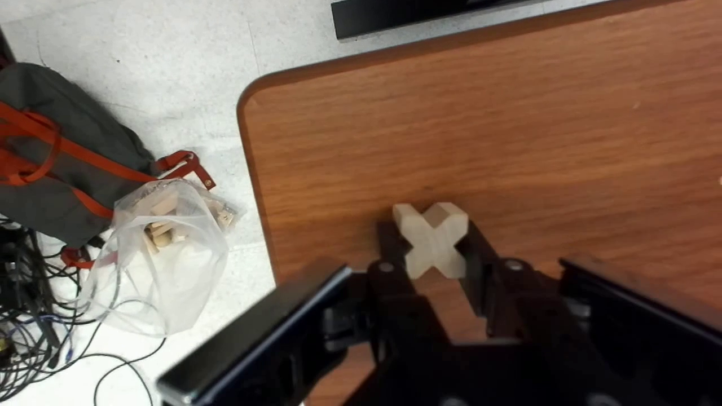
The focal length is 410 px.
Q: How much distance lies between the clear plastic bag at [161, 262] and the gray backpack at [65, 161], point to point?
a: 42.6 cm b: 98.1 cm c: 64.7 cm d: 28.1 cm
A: d
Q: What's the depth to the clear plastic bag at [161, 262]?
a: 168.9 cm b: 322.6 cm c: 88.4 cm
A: c
